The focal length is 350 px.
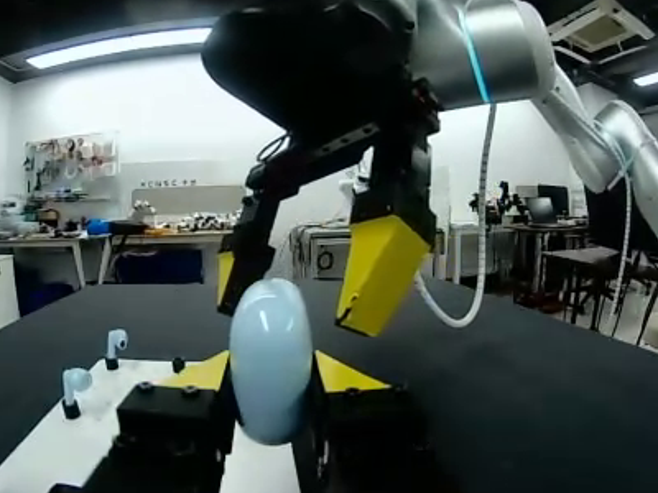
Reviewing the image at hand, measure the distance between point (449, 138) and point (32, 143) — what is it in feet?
14.380

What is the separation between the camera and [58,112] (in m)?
2.522

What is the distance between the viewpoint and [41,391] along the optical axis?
7.29 inches

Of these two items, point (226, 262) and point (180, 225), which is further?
point (180, 225)

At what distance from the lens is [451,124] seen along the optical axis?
11.083ft

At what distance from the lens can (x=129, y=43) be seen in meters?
2.265

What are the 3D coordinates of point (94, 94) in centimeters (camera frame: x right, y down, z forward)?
(-227.4, -150.2, 260.7)

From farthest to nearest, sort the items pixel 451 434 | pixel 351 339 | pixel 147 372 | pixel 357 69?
pixel 351 339 > pixel 147 372 > pixel 451 434 > pixel 357 69

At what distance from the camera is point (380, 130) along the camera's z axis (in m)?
0.151

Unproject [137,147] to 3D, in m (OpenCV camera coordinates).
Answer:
(-1.739, -0.910, 2.738)

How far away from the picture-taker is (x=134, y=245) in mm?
2460

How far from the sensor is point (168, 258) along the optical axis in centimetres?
252.5

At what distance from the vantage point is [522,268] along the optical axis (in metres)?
3.342

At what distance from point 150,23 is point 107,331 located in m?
3.177

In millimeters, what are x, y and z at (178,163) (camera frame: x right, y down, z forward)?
(-1332, -740, 2826)

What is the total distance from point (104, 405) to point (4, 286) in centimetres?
273.8

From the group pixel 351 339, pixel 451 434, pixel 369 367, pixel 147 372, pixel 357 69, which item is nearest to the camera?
pixel 357 69

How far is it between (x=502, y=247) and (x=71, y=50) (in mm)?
4776

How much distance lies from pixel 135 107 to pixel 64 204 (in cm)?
117.9

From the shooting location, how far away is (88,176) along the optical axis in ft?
8.580

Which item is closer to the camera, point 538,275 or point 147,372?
point 147,372

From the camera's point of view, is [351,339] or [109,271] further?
[109,271]

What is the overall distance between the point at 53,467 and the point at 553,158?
4.918 meters
